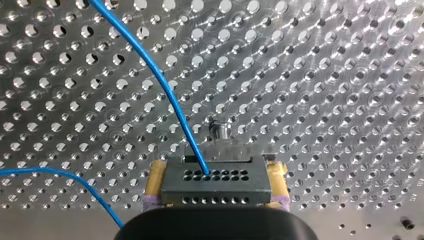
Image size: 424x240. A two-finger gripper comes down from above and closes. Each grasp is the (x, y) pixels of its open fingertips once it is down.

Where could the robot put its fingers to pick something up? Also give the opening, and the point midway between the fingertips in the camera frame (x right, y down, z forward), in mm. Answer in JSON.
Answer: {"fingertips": [[217, 147], [227, 111]], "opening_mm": 37, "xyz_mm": [8, 2, 259]}

